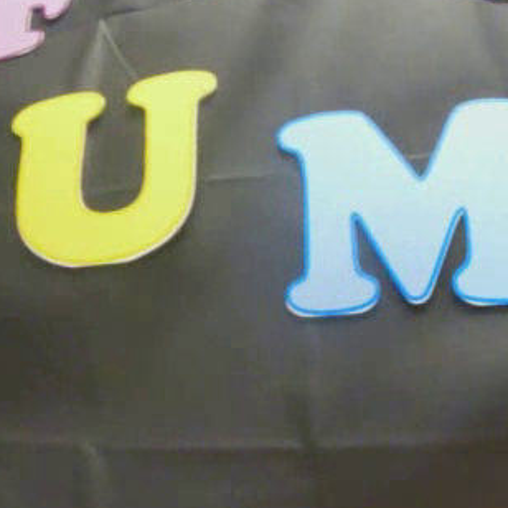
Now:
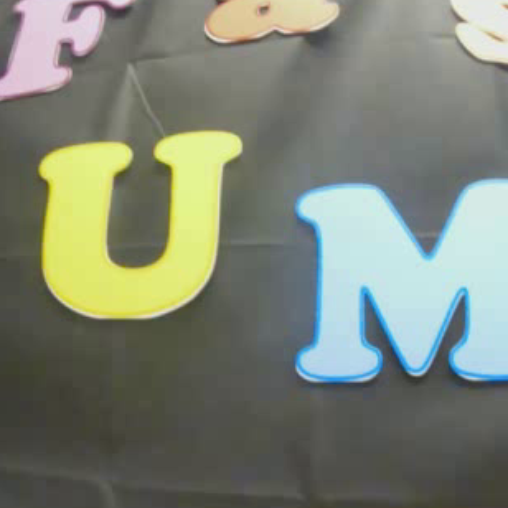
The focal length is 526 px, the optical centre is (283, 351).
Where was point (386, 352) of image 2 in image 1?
[384, 279]
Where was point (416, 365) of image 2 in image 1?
[417, 292]
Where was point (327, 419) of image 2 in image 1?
[324, 358]
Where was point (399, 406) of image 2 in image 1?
[402, 339]
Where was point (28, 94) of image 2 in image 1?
[2, 60]
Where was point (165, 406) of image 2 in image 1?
[150, 355]
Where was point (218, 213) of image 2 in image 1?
[195, 149]
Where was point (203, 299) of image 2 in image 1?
[183, 237]
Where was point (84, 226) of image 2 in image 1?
[59, 175]
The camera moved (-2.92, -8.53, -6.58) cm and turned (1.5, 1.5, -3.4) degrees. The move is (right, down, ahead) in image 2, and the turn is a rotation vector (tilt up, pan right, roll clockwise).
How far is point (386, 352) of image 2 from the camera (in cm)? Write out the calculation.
Same point in image 1: (384, 279)
Lens distortion: too large to triangulate
Estimated depth ~ 80.3 cm
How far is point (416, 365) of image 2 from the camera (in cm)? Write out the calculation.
Same point in image 1: (417, 292)
Lens distortion: too large to triangulate
Estimated depth ~ 79.4 cm
